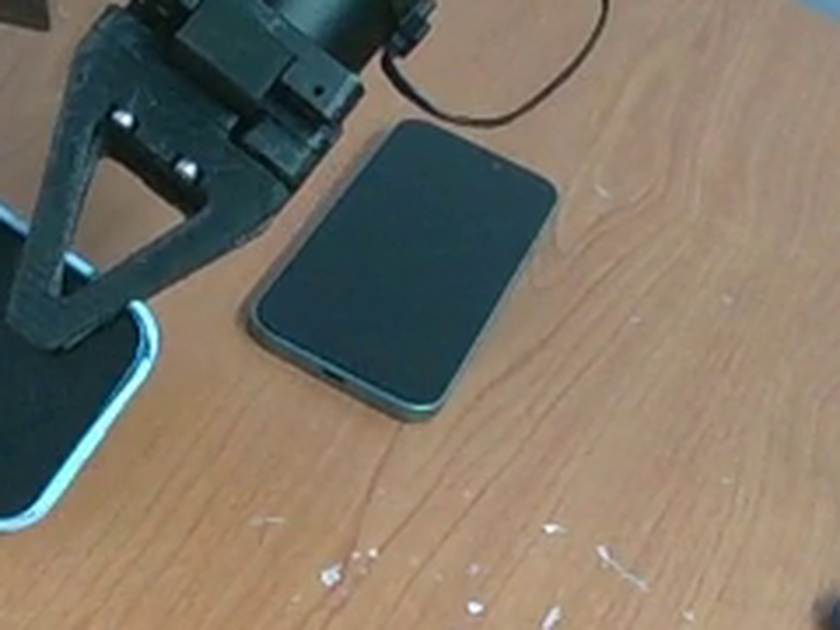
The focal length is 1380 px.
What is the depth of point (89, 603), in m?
0.376
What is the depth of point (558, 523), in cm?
43.5
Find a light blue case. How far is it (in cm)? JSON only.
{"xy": [78, 460], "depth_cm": 37.7}
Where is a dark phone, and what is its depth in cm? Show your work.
Position in the image: (390, 292)
Edges: (324, 215), (493, 313)
Apparent span = √((493 - 324)² + (313 - 215)²) = 195 px
Real span ≈ 7.0 cm
Distance = focal length × real span / apparent span = 1380 × 7.0 / 195 = 49.5 cm
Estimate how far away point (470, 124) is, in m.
0.568
